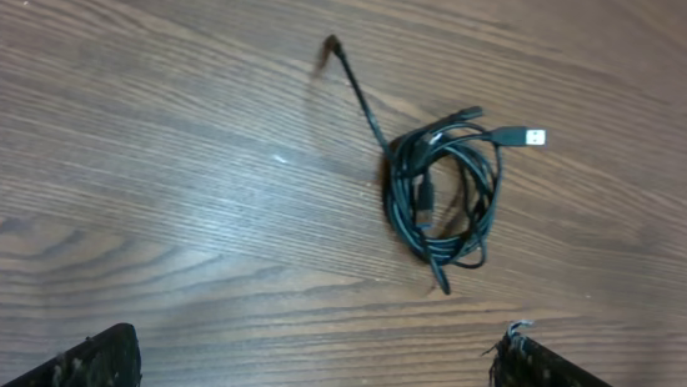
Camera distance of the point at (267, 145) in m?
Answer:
around 0.315 meters
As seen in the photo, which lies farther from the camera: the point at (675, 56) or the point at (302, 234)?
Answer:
the point at (675, 56)
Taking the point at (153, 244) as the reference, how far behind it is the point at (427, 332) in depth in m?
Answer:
around 0.084 meters
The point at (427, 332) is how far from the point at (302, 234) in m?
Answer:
around 0.145 meters
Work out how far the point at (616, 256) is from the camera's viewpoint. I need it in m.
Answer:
around 0.469 meters
